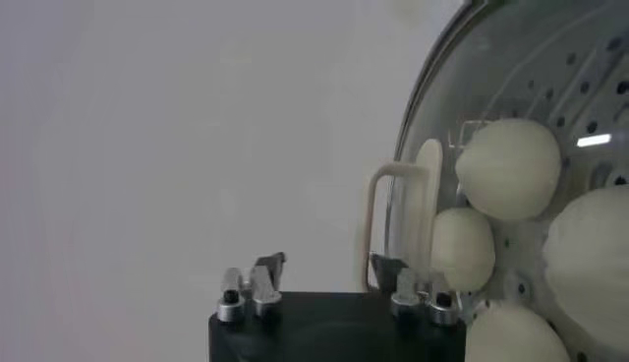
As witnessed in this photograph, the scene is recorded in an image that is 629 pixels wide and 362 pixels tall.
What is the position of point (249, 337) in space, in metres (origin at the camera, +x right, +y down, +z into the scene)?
(-0.028, 0.066, 0.136)

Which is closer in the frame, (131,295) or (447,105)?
(447,105)

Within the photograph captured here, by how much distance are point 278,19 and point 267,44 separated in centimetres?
4.7

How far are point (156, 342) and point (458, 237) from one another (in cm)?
48.8

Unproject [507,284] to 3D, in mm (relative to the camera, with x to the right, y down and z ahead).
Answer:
(158, 84, 265)

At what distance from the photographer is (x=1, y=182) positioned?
0.53 metres

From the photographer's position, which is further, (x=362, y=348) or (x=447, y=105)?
(x=447, y=105)

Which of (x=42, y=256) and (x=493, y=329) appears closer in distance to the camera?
(x=493, y=329)

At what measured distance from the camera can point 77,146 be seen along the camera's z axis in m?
0.53

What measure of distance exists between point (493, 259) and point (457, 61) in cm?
17.1

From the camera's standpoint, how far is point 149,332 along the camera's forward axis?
1.684 feet

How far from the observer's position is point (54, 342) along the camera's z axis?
51.3 cm

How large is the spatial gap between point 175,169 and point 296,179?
0.20 metres

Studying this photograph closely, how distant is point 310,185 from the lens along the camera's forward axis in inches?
21.06

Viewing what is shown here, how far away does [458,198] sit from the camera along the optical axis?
12.63 inches

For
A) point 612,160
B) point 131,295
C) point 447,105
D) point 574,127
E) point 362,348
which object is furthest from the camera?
point 131,295

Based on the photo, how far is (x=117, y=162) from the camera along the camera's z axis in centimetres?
52.5

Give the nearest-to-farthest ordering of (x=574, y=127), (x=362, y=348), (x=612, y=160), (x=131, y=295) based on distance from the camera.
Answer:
1. (x=362, y=348)
2. (x=612, y=160)
3. (x=574, y=127)
4. (x=131, y=295)

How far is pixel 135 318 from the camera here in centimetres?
51.5

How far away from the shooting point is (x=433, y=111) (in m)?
0.28

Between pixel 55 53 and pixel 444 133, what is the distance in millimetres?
625

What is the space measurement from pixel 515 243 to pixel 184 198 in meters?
0.46

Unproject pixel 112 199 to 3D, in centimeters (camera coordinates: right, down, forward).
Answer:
(-33.3, 2.8, 52.5)
